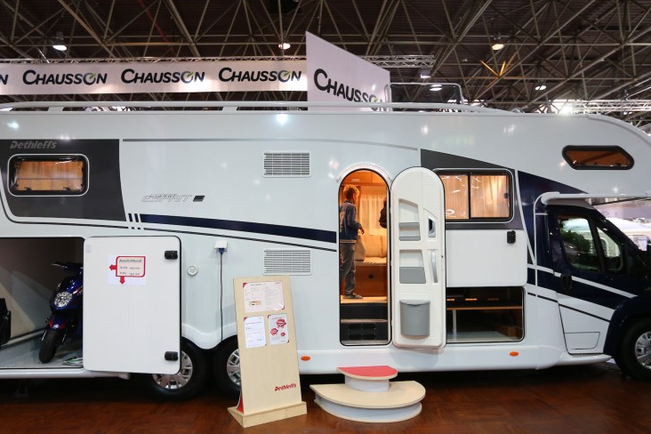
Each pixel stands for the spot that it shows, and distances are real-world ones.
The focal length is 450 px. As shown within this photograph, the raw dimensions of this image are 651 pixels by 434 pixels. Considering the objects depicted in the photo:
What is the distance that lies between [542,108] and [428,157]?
1274 cm

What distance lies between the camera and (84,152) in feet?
13.4

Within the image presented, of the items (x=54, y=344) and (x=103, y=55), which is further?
(x=103, y=55)

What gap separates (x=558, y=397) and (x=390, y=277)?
2.06 meters

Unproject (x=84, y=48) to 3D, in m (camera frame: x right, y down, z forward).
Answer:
(-5.99, -4.17, 11.12)

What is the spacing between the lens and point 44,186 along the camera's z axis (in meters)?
4.05

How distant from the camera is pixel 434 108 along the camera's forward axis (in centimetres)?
430

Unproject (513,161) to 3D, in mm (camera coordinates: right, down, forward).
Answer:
(1815, -533, 4370)

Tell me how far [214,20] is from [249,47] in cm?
151

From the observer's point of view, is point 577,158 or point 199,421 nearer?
point 199,421

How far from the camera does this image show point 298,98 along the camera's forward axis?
45.9ft

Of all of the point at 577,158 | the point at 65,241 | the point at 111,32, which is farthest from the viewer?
the point at 111,32

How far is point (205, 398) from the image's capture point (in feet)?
13.9

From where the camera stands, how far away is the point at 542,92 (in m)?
14.4

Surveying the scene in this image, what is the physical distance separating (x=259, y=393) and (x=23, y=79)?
7.10 metres

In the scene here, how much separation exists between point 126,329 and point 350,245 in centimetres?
234

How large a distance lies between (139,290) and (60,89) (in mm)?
5573

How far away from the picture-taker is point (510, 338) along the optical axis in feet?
14.4

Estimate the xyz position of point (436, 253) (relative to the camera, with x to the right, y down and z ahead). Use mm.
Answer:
(1009, 340, 4084)

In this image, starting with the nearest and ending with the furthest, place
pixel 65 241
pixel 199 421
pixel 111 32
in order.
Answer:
pixel 199 421
pixel 65 241
pixel 111 32

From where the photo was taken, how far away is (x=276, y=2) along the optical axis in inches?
364

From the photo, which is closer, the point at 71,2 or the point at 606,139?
the point at 606,139

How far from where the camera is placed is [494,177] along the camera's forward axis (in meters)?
4.38
